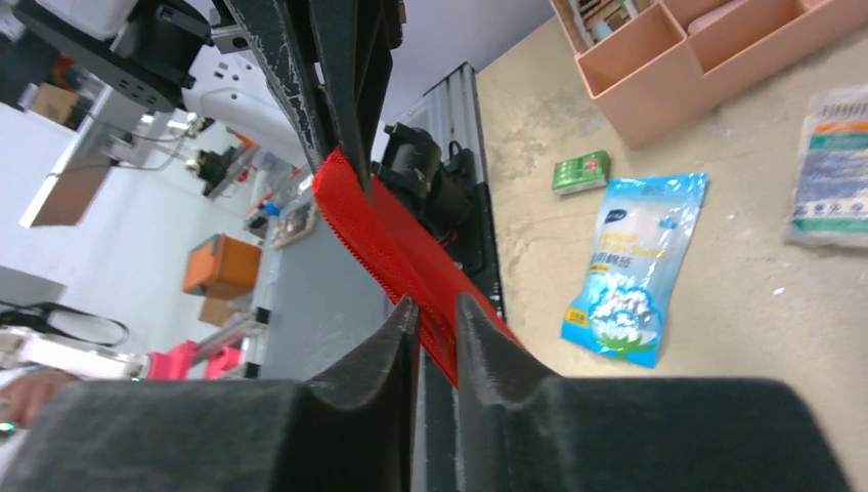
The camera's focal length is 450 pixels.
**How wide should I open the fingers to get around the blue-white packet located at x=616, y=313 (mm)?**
73 millimeters.

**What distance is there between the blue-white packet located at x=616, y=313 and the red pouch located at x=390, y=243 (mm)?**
291 millimeters.

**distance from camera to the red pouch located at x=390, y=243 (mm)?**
144 millimeters.

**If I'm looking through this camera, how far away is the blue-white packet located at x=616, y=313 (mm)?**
378 millimeters.

